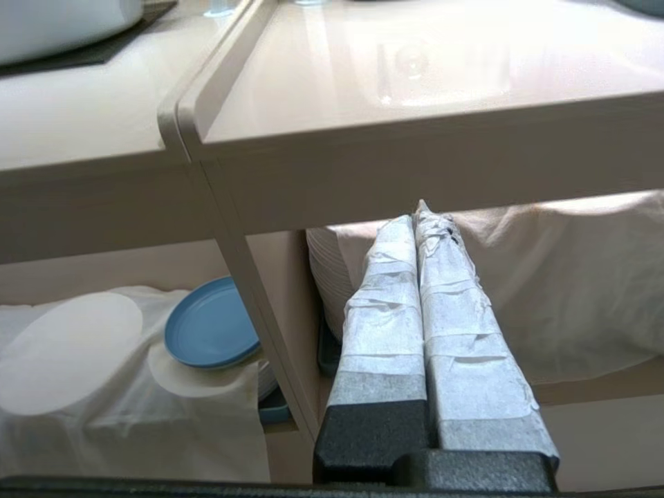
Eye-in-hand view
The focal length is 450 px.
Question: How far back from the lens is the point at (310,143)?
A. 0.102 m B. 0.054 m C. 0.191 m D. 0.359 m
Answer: D. 0.359 m

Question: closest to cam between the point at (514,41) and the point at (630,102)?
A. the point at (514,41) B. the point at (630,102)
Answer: B. the point at (630,102)

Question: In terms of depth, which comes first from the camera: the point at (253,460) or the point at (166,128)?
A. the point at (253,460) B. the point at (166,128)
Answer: B. the point at (166,128)

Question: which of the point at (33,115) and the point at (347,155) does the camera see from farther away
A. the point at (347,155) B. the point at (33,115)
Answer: B. the point at (33,115)

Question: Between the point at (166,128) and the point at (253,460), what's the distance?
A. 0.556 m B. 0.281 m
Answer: A. 0.556 m

